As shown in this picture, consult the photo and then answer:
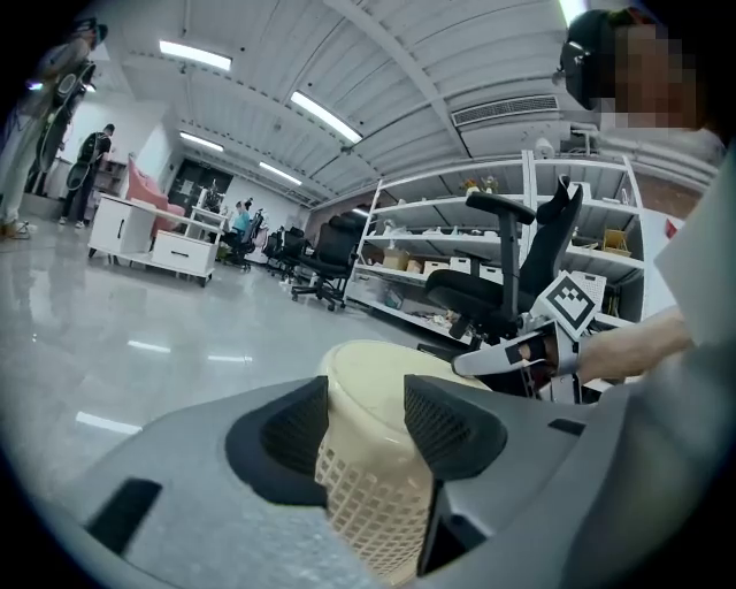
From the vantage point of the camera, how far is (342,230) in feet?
7.23

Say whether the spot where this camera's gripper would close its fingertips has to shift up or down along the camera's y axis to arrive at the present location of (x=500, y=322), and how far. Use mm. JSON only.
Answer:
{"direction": "down", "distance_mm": 63}

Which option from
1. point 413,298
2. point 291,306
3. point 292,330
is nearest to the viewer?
point 292,330

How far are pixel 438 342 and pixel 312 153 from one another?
4547 millimetres

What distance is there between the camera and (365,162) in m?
3.23

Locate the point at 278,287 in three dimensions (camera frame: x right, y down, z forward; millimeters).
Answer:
(-1200, -43, 2231)

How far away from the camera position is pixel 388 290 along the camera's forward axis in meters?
2.08

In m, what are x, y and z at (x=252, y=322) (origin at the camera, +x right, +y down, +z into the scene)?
(-0.580, 0.166, 0.783)

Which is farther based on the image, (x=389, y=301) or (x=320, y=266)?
(x=389, y=301)

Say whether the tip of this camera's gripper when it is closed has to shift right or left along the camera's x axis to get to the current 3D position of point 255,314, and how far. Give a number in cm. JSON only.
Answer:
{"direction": "left", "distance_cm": 65.2}

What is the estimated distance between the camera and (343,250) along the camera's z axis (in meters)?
2.14

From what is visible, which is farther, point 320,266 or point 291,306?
point 320,266

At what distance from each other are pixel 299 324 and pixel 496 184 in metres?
2.23

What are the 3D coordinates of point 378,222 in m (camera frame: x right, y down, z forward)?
(0.199, -1.070, 2.627)

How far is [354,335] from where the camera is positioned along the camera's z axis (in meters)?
1.16

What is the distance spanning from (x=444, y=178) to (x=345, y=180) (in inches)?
130.44

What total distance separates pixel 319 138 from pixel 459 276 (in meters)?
3.96

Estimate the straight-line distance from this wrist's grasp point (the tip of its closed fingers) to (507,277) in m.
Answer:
0.55

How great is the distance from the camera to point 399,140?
2.45m

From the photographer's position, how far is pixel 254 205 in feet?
14.98

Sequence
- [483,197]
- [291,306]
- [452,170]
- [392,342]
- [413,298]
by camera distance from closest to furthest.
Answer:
[483,197] → [392,342] → [291,306] → [452,170] → [413,298]

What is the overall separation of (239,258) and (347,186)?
11.336ft

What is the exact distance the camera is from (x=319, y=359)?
66.1 centimetres

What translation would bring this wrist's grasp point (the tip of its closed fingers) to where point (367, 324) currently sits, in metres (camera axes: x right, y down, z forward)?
(0.002, 0.276, 1.505)

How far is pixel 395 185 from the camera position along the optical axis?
7.483 ft

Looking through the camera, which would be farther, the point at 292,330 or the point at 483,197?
the point at 292,330

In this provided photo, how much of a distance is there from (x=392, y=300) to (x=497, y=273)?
1118 millimetres
